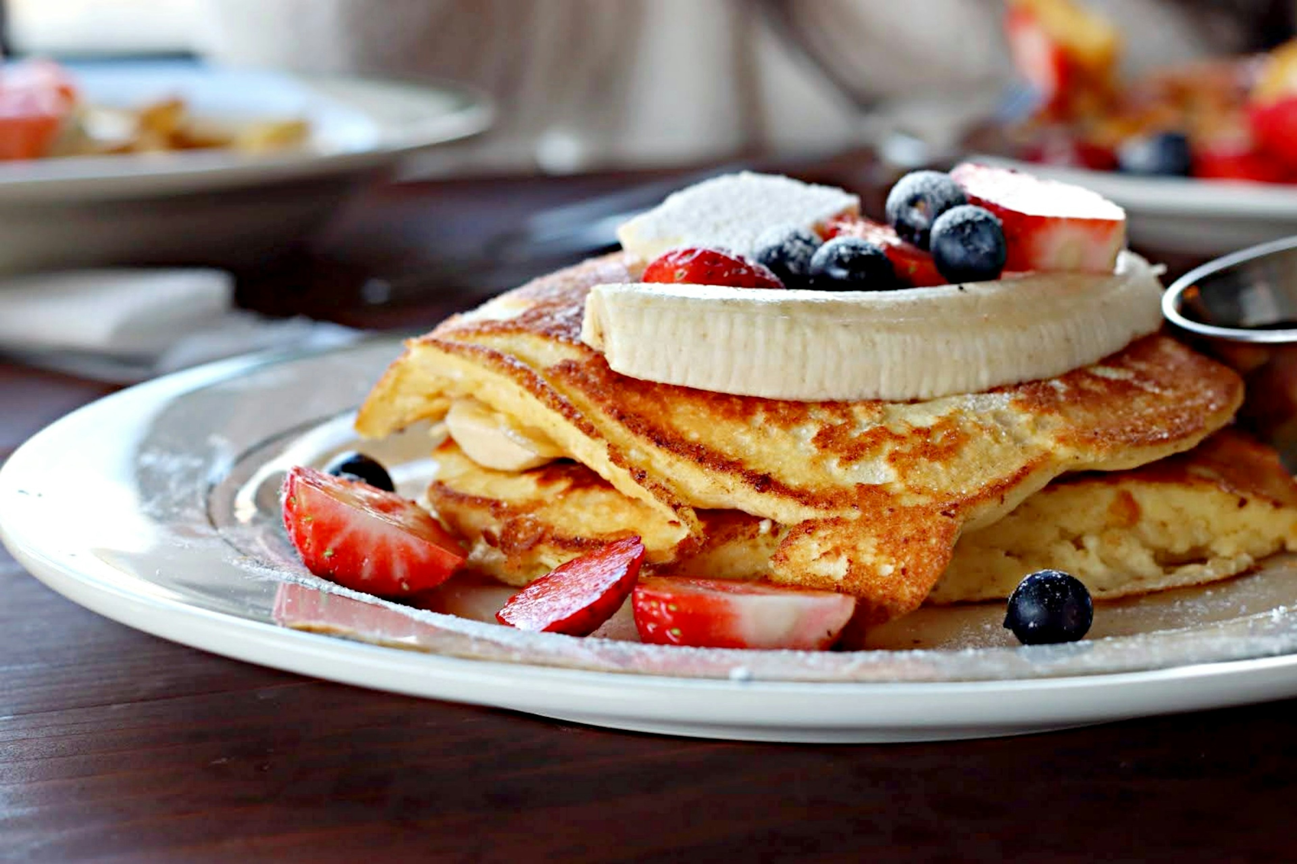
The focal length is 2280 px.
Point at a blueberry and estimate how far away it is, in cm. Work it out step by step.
Location: (851, 266)
Endpoints: (811, 262), (895, 271)
Size in the image = √((895 - 811)² + (271 - 262)²) = 84 px
Actual size ≈ 1.5 cm
Depth = focal length · actual size / size in the image = 2280 · 1.5 / 84 = 40.7 cm
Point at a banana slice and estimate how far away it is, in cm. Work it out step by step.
Location: (873, 334)
Endpoints: (585, 341), (1161, 322)
Size in the image = √((1161 - 585)² + (341 - 322)²) = 576 px
Actual size ≈ 9.6 cm
Depth = focal length · actual size / size in the image = 2280 · 9.6 / 576 = 38.0 cm
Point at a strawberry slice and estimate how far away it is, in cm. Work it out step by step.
Location: (737, 613)
Endpoints: (633, 607), (848, 620)
Size in the image = √((848 - 633)² + (620 - 607)²) = 215 px
Actual size ≈ 3.3 cm
Depth = focal length · actual size / size in the image = 2280 · 3.3 / 215 = 35.0 cm
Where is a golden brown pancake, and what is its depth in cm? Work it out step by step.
Location: (804, 455)
Endpoints: (370, 397), (1213, 429)
Size in the image = √((1213 - 370)² + (429 - 397)²) = 844 px
Actual size ≈ 13.9 cm
Depth = focal length · actual size / size in the image = 2280 · 13.9 / 844 = 37.5 cm
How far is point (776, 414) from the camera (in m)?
0.377
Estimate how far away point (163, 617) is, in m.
0.323
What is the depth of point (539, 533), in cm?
38.9
